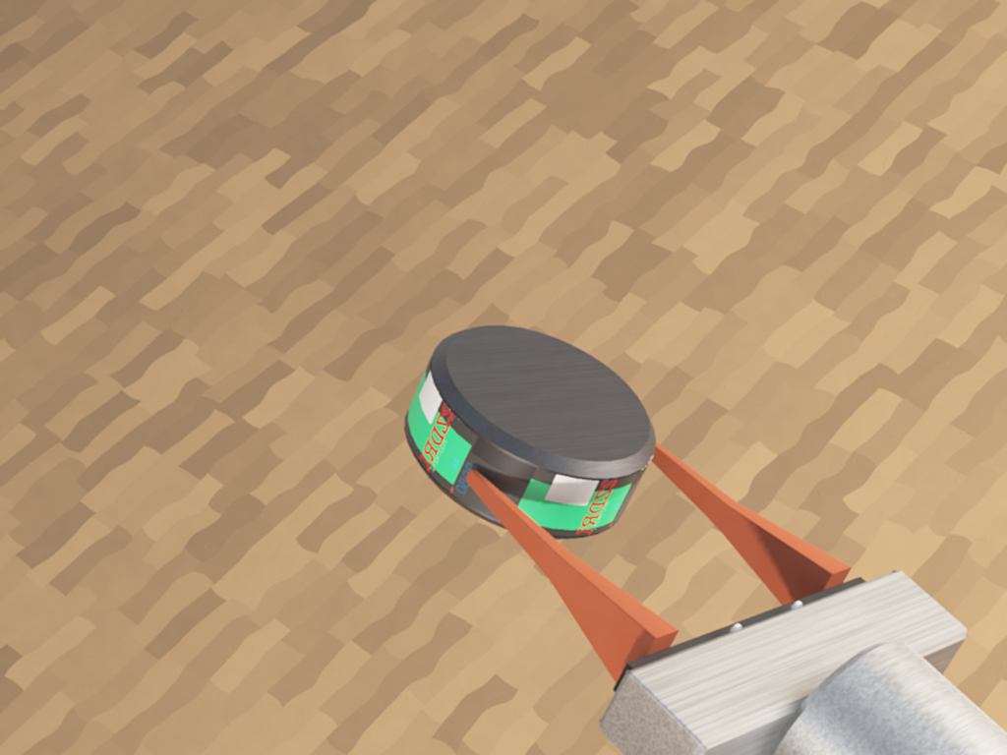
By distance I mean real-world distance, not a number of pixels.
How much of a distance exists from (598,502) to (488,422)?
49 mm

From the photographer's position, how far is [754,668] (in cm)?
73.8

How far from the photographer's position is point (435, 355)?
2.678ft

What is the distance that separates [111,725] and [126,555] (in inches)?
7.94

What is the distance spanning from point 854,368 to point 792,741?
173.1cm

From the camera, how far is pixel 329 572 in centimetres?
233.6

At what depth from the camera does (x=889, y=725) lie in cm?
71.8

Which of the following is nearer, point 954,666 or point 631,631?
point 631,631

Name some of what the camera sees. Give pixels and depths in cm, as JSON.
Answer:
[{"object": "can", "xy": [530, 429], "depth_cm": 79.4}]

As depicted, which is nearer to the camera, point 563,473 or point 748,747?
point 748,747

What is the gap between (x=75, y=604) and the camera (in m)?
2.346

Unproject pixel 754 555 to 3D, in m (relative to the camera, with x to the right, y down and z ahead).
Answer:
(0.088, 0.063, 0.823)

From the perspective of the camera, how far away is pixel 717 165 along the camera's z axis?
2650mm

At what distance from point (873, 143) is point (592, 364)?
1.858 m

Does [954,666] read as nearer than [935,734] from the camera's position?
No

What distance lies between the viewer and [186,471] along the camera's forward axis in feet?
8.014

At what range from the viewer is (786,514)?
232.0 cm

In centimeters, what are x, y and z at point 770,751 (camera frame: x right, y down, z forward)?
(8.4, 11.8, 73.9)
